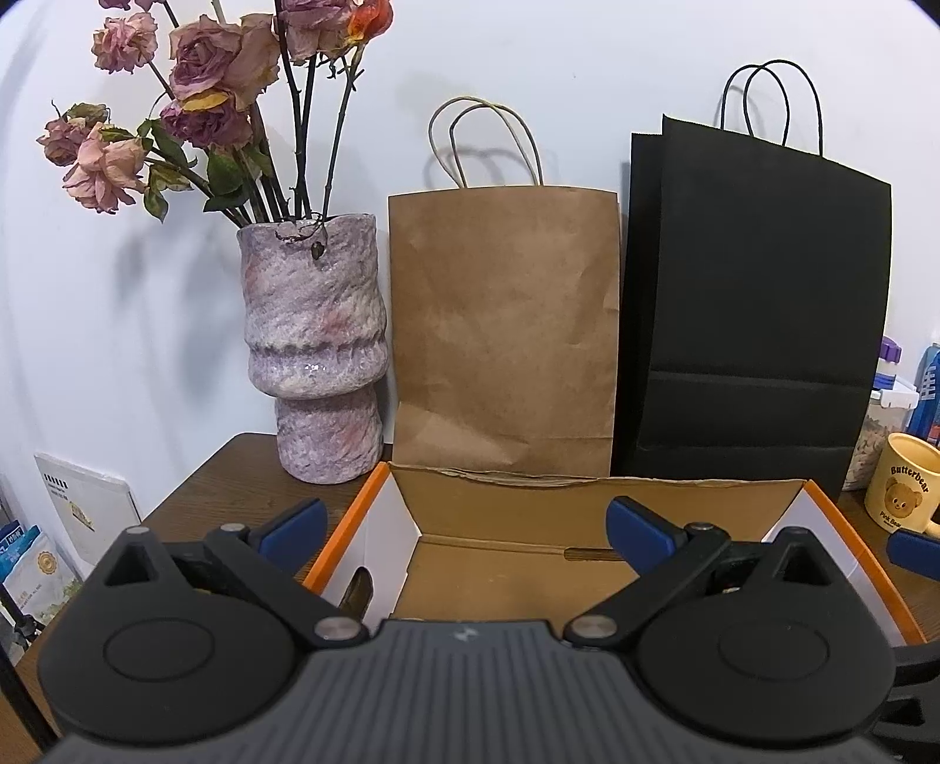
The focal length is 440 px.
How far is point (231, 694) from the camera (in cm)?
4.0
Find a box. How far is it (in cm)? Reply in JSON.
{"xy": [448, 545], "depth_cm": 32.2}
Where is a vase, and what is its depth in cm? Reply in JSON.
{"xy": [315, 314], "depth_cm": 32.8}
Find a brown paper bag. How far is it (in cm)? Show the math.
Position in the image: (507, 303)
Edge pixels: (391, 285), (618, 287)
Apparent span = √((618 − 391)² + (287 − 285)²) = 227 px
True span ≈ 20.5 cm
Distance = focal length × true span ÷ apparent span = 440 × 20.5 ÷ 227 = 39.7 cm
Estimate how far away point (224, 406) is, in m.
0.522
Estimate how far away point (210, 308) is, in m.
0.474
